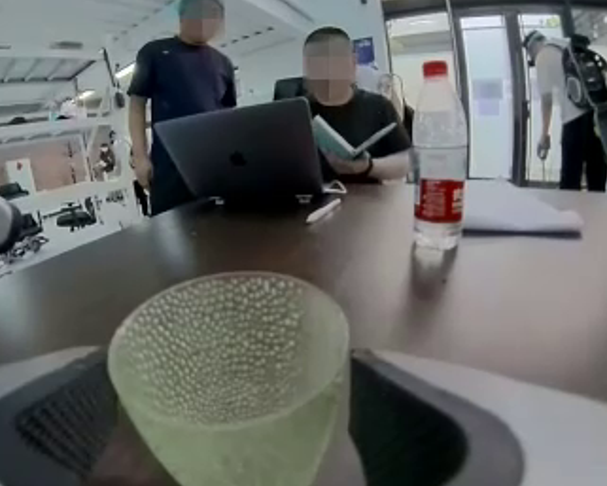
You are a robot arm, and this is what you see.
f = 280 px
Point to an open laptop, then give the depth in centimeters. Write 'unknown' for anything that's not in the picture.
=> (237, 154), 52 cm
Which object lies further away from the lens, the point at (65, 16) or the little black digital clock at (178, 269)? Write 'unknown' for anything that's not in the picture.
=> unknown
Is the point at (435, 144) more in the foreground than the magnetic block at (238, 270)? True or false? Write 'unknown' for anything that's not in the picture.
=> unknown
